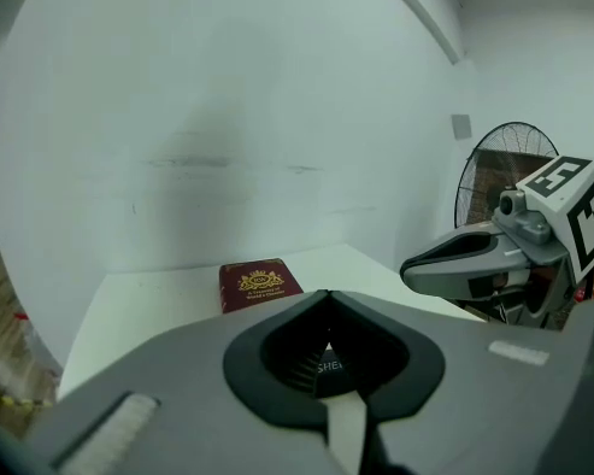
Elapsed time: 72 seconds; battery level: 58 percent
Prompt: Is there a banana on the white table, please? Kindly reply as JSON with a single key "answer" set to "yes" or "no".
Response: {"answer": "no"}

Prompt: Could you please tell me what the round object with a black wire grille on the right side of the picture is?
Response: It appears to be a fan with a round wire guard.

Prompt: Could you estimate how far the book at <258, 282> is from the camera? Use meters. A rough figure will do.
Response: 0.39 meters

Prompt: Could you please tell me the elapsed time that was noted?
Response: The elapsed time noted is 72 seconds.

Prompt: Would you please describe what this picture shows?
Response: A gripper's grey and black jaws reach over a white table holding a dark red item with gold decoration, with a second gripper bearing black-and-white markers to the right and a scuffed white wall behind.

Prompt: Distance of pixel <330, 212> from the lens? Use meters. A rough figure will do.
Response: 0.63 meters

